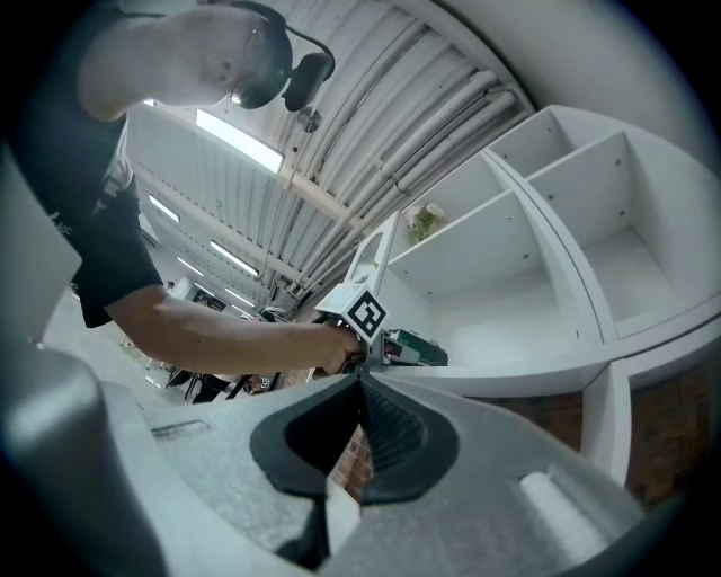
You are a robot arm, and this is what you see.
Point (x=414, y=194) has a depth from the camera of 125 cm.
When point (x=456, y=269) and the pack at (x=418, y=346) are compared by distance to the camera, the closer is the pack at (x=418, y=346).
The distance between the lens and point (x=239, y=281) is 463 cm.
